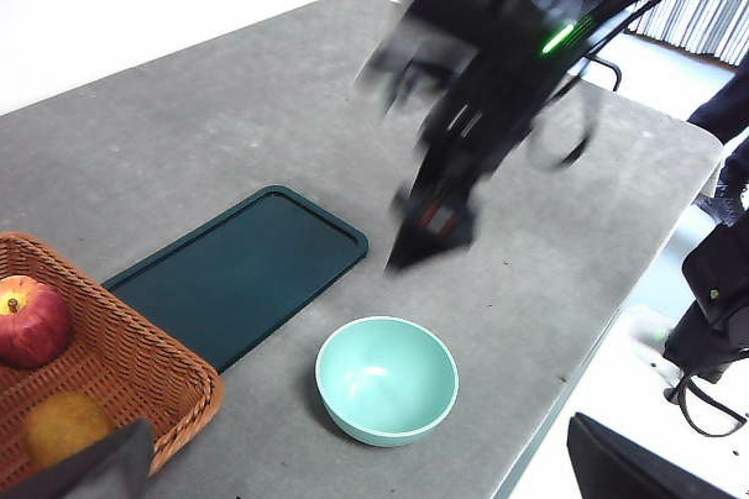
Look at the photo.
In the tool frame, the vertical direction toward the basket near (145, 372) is down.
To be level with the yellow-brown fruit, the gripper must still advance 0.245 m.
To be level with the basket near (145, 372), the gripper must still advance 0.319 m.
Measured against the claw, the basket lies left.
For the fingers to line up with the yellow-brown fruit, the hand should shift 0.217 m left.
